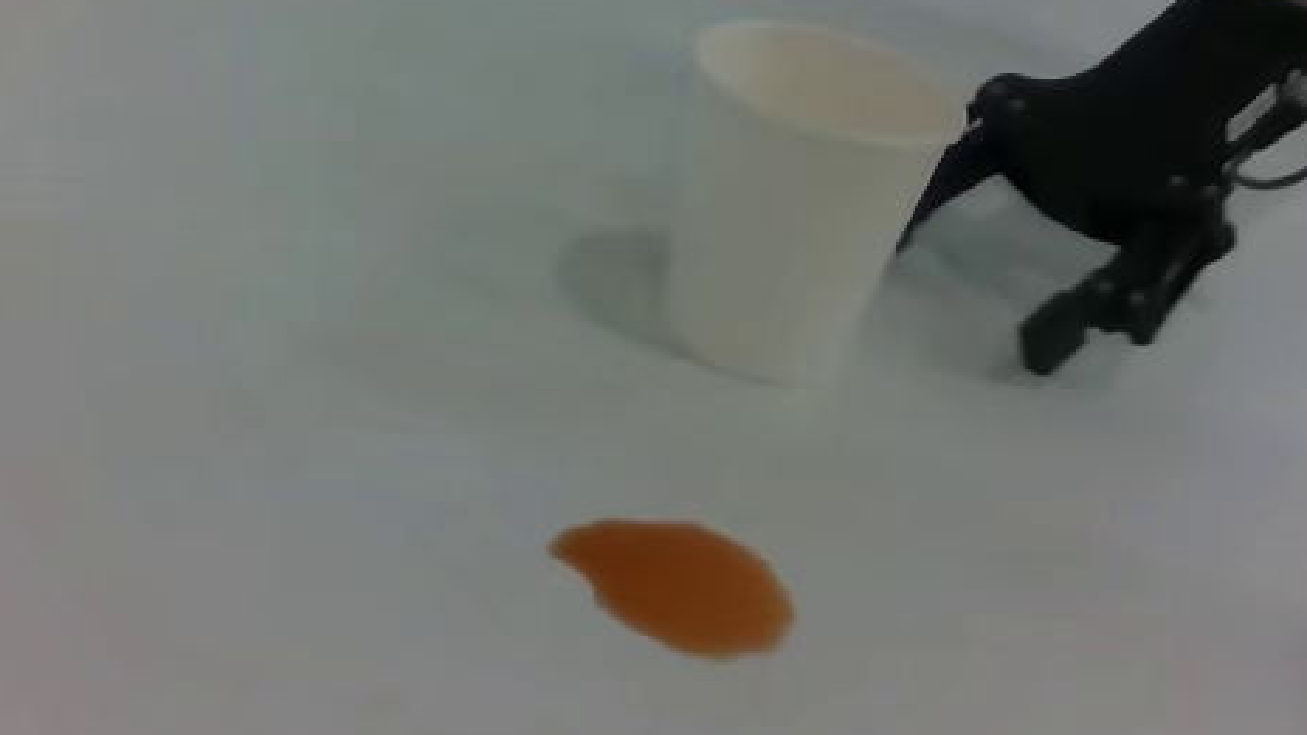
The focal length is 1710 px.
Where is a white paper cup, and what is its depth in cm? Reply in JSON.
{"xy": [821, 133], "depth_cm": 41.0}
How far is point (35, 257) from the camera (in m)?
0.44
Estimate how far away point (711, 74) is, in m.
0.43
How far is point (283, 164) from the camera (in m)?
0.51
